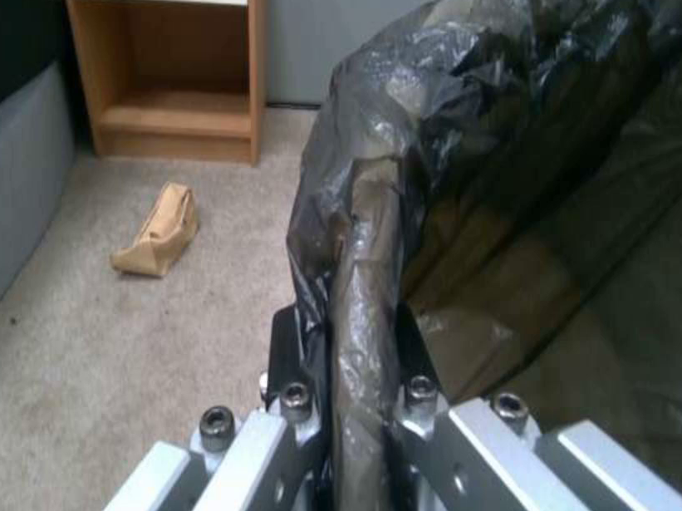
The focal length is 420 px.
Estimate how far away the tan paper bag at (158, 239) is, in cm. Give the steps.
True span ≈ 16.9 cm
Edge pixels: (133, 273), (192, 195)
Span in pixels = √((192 − 133)² + (273 − 195)²) = 98 px
Distance from the camera = focal length × true span / span in pixels = 420 × 16.9 / 98 = 72.4 cm
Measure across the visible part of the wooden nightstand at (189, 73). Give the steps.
True span ≈ 40.3 cm
Edge pixels: (81, 73), (262, 73)
Span in pixels = 262 − 81 = 181 px
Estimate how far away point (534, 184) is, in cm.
19.0
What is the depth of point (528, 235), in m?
0.21
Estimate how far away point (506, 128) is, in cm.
16.0
